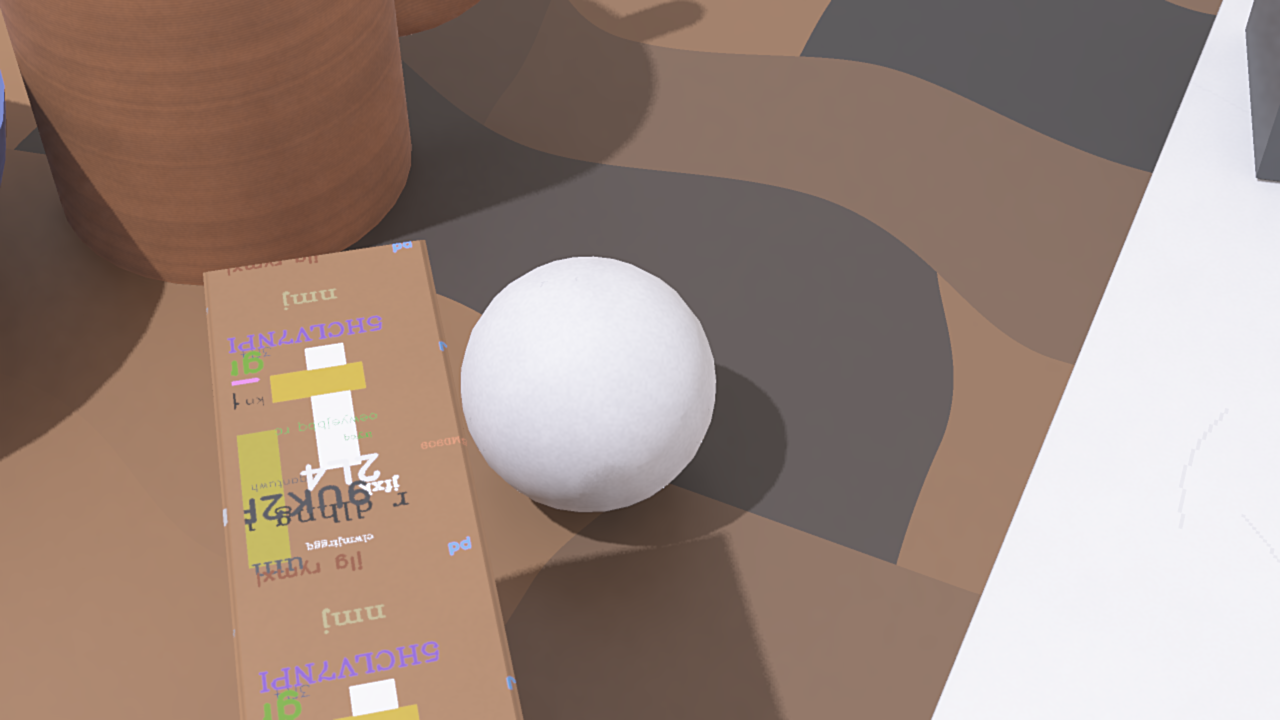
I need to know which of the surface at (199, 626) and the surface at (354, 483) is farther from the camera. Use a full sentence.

Of the surface at (199, 626) and the surface at (354, 483), the one with the larger depth is the surface at (199, 626).

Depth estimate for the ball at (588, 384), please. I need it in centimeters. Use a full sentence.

The camera sees the ball at (588, 384) at a depth of 28.7 centimetres.

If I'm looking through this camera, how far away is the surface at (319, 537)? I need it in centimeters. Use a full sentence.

Relative to the camera, the surface at (319, 537) sits at a depth of 20.6 centimetres.

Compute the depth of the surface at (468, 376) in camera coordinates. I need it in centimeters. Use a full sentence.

The depth at the surface at (468, 376) is 29.9 centimetres.

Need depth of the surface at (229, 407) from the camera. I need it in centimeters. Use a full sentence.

The camera sees the surface at (229, 407) at a depth of 22.0 centimetres.

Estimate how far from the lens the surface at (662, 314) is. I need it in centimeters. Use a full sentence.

The distance from the camera to the surface at (662, 314) comes out to 29.5 centimetres.

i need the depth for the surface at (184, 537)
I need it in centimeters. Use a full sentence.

Along the camera's viewing axis, the surface at (184, 537) is 31.3 centimetres out.

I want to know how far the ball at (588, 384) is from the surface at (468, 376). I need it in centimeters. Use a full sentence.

The distance separating the ball at (588, 384) and the surface at (468, 376) is roughly 2.4 centimetres.

